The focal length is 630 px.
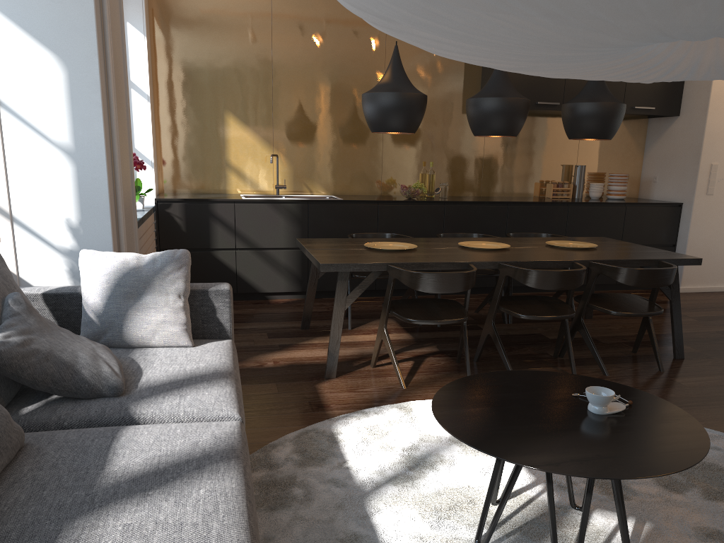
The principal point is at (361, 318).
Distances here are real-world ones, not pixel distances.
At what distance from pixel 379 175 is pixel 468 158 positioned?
0.95m

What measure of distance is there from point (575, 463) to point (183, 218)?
4282 millimetres

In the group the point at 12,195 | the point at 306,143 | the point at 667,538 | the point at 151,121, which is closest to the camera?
the point at 667,538

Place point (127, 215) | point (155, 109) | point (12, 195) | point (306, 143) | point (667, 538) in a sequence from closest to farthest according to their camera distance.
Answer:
point (667, 538), point (12, 195), point (127, 215), point (155, 109), point (306, 143)

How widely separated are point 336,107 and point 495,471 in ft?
15.4

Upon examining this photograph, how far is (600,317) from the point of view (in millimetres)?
5270

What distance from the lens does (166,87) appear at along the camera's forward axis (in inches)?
220

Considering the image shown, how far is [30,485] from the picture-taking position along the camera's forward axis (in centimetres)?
157

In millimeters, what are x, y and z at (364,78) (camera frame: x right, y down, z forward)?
(24, -2291, 5958)

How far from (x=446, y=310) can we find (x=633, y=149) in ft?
14.2

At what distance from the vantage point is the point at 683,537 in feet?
7.11

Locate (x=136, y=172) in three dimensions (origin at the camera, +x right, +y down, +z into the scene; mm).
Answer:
(-1901, -1229, 5277)

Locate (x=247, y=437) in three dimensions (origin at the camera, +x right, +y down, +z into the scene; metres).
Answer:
(-0.53, 0.55, 2.88)

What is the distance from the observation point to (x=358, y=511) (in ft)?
7.48

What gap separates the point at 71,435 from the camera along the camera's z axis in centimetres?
188

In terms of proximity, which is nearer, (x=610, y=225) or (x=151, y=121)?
(x=151, y=121)

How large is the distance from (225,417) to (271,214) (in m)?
3.52

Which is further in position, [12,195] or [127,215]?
[127,215]

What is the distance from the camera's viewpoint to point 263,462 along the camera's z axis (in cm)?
262

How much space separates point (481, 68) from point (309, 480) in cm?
503

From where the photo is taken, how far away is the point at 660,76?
1.34 meters

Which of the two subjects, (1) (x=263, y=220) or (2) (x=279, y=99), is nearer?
(1) (x=263, y=220)

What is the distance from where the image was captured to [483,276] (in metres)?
4.77
